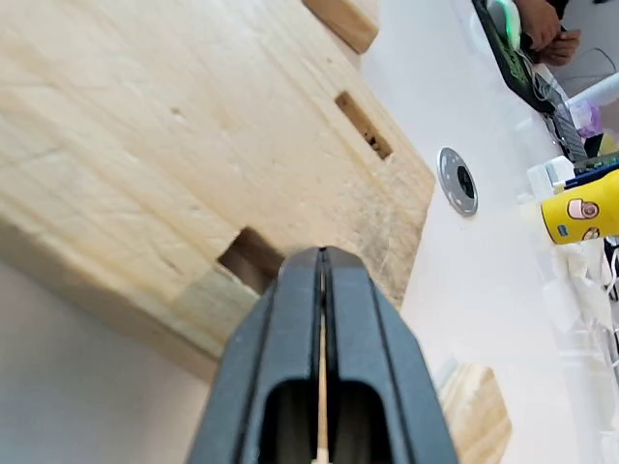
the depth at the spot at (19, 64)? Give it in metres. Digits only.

0.065

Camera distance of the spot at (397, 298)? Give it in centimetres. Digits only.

12.1

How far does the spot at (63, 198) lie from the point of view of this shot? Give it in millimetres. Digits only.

66

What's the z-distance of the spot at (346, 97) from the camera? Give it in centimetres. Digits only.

13.5

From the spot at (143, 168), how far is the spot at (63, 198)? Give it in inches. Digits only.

0.7

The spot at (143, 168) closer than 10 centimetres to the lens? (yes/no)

Yes

